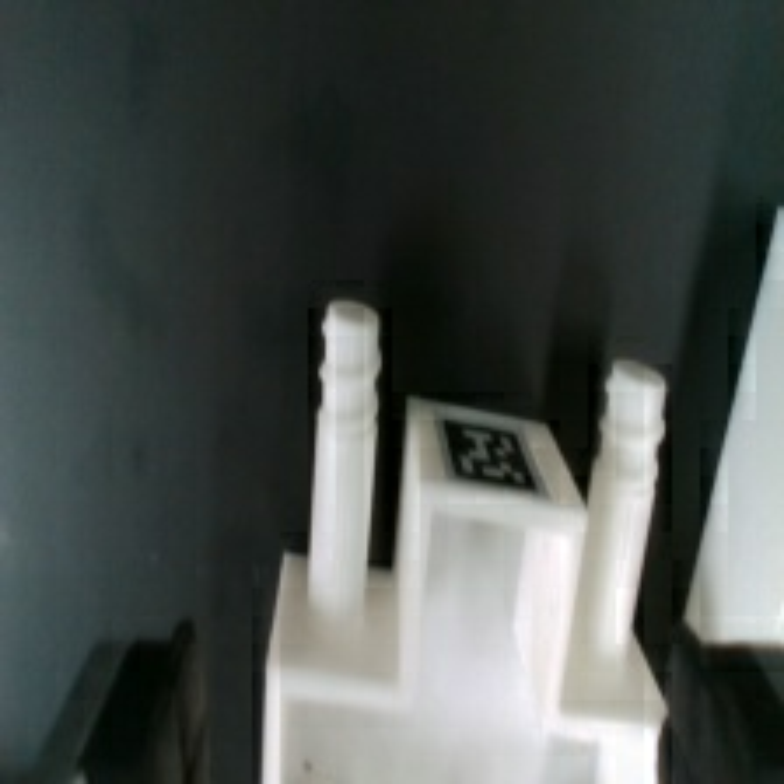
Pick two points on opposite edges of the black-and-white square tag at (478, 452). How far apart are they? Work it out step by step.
True size ≈ 2.1 cm
Opposite edges: (445, 447), (528, 461)
Size in the image = √((528 - 445)² + (461 - 447)²) = 84 px
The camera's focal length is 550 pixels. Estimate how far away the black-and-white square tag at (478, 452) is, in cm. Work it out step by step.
Distance from the camera = focal length × true size / size in the image = 550 × 2.1 / 84 = 13.8 cm
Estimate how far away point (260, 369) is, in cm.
14.7
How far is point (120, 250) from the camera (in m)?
0.139
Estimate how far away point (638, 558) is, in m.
0.140
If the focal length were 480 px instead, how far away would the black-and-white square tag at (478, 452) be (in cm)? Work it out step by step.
Distance from the camera = focal length × true size / size in the image = 480 × 2.1 / 84 = 12.0 cm
